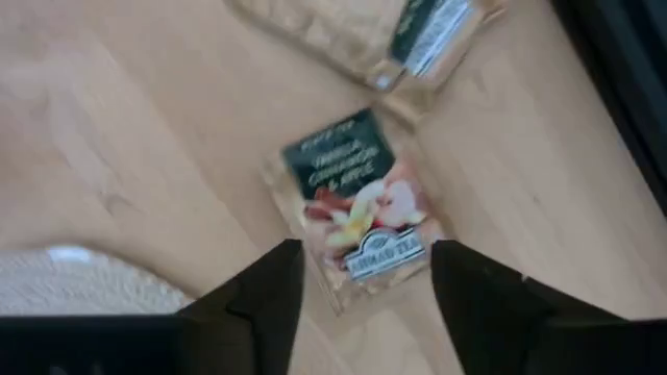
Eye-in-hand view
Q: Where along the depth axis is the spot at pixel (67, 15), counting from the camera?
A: approx. 137 mm
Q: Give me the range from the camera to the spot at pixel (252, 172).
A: approx. 145 mm
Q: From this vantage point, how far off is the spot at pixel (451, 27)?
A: approx. 126 mm
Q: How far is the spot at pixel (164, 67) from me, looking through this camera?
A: approx. 139 mm
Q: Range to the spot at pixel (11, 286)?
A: approx. 154 mm
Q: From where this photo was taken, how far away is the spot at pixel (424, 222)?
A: approx. 144 mm
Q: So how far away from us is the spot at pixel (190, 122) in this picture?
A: approx. 143 mm
